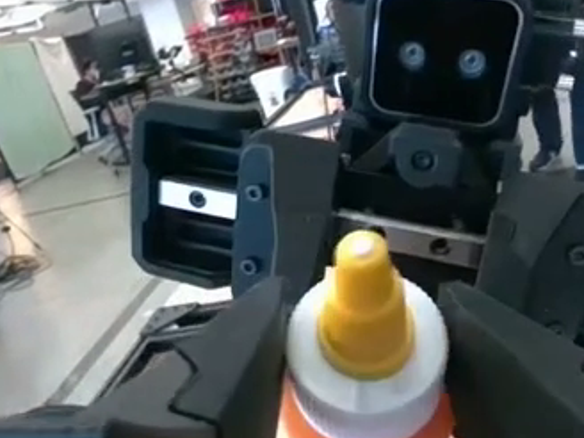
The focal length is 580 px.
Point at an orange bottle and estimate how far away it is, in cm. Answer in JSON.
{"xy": [365, 410], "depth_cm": 8.6}
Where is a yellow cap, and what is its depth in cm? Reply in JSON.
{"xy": [365, 335], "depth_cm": 8.5}
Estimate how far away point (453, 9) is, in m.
0.170
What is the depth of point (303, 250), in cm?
14.4
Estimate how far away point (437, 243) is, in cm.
17.7
